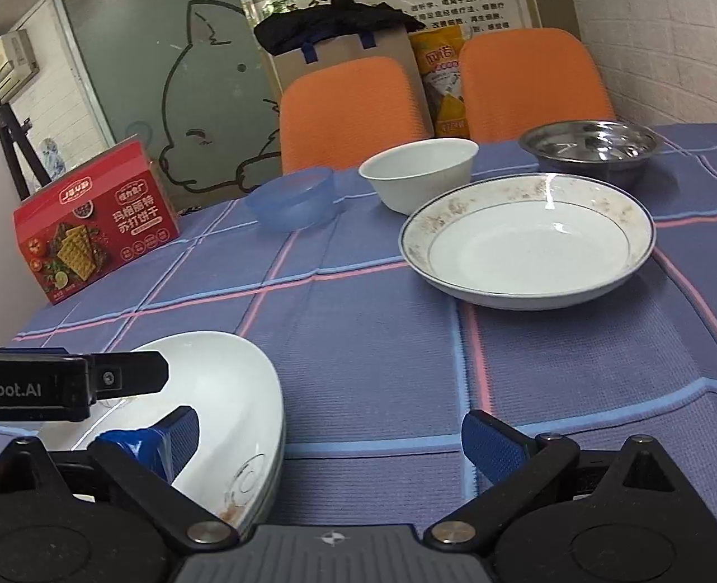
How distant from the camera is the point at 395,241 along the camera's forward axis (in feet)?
1.126

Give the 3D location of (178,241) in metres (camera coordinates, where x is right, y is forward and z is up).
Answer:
(-0.241, 0.520, 0.069)

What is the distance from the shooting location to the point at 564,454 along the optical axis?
7.9 centimetres

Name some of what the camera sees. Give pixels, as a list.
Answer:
- frosted glass panel [157,84]

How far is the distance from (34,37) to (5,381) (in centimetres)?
221.7

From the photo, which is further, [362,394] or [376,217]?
[376,217]

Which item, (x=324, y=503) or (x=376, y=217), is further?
(x=376, y=217)

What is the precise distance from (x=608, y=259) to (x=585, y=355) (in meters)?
0.086

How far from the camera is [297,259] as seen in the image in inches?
14.45

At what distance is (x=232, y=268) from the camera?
392 mm

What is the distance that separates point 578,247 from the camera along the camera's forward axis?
0.856 feet

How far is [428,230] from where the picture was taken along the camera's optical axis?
11.98 inches

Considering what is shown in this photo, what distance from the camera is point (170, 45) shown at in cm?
129.2

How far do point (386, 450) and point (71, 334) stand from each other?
39.3 centimetres

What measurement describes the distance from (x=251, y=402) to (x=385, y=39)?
3.850 ft

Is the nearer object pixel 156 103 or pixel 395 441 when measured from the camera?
pixel 395 441

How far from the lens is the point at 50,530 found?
0.043 m

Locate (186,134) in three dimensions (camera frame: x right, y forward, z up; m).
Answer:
(-0.686, 1.501, 0.646)
